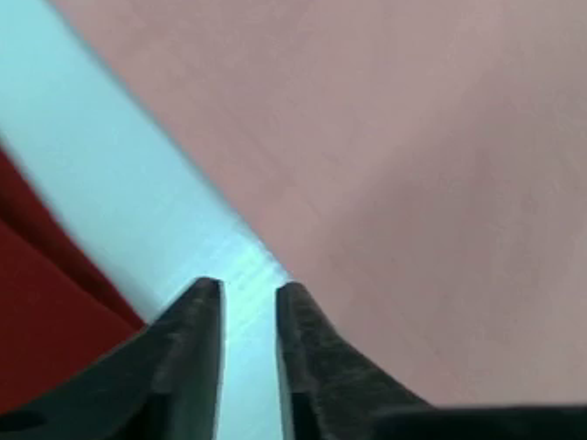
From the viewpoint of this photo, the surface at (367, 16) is 273mm away.
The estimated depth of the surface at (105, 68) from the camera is 282mm.
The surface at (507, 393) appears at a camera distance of 266mm.
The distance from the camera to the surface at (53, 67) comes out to 284mm.
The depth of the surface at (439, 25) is 270mm.
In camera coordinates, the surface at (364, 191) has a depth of 272mm.
